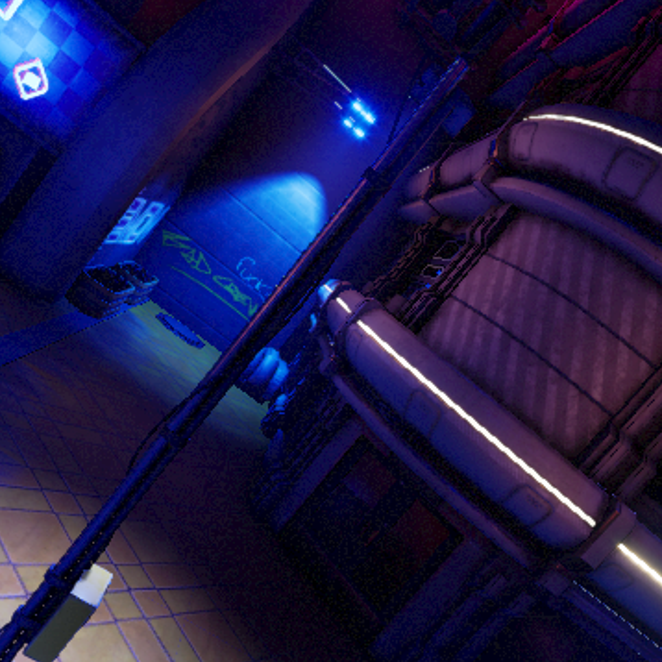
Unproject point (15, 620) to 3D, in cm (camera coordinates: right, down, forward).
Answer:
(-190, 177, 354)

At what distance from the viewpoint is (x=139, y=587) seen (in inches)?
287

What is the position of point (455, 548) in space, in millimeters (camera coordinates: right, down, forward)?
(2134, 3704, 9453)

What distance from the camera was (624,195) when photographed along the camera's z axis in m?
8.87

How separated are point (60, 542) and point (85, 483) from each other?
1556mm

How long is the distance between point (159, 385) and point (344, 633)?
743 cm

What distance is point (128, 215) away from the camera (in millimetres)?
16645

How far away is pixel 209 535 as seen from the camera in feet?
31.5

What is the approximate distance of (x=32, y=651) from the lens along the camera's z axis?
3437 millimetres

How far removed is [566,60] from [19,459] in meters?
15.0

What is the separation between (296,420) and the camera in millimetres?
16308

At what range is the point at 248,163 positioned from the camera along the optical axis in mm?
20947

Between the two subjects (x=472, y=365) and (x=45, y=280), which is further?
(x=45, y=280)

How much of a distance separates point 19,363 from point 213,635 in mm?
5970

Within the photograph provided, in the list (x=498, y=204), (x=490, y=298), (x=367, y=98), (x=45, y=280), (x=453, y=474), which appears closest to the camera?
(x=453, y=474)

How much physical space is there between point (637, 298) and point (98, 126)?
36.8 ft

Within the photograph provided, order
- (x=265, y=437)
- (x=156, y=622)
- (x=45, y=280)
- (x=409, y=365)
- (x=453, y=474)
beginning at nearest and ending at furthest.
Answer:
1. (x=156, y=622)
2. (x=453, y=474)
3. (x=409, y=365)
4. (x=45, y=280)
5. (x=265, y=437)

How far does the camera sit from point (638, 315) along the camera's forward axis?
9.03m

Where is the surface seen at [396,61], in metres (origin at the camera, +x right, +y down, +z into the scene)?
(2.30, -8.66, 20.84)

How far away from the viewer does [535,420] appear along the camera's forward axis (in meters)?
9.21

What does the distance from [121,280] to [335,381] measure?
813cm

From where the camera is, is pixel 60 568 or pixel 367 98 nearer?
pixel 60 568

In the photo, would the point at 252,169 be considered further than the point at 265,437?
Yes
